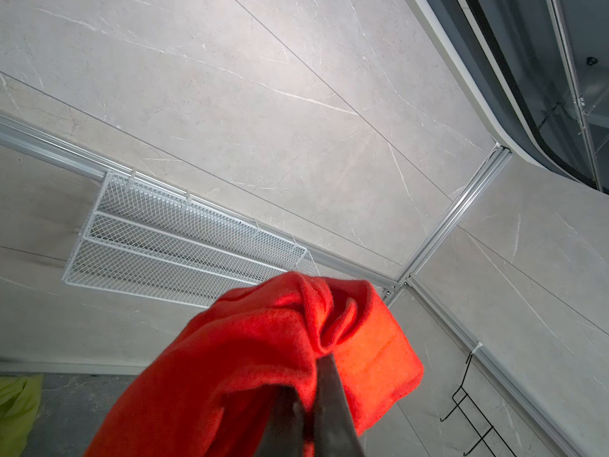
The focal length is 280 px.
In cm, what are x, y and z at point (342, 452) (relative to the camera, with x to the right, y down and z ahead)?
(0.8, 4.4, 6.4)

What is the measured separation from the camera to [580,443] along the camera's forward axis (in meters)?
0.59

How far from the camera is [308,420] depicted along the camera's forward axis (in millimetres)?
77

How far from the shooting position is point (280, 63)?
18.61 inches

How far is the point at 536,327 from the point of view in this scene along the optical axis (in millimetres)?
686

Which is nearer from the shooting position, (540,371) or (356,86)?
(356,86)

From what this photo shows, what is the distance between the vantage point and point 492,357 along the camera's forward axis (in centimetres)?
73.2

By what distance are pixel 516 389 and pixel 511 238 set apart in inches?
13.56

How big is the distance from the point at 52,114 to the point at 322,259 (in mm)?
585

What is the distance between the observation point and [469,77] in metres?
0.63

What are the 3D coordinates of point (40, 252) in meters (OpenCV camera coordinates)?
(-0.448, 0.037, 0.498)

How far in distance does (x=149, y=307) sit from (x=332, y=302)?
652mm

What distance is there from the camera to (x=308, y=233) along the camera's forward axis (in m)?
0.72

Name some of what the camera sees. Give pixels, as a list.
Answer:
- cloth (233, 351)

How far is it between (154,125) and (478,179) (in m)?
0.88

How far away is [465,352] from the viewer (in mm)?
781

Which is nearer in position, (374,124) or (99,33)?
(99,33)

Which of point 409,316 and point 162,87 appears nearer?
point 162,87
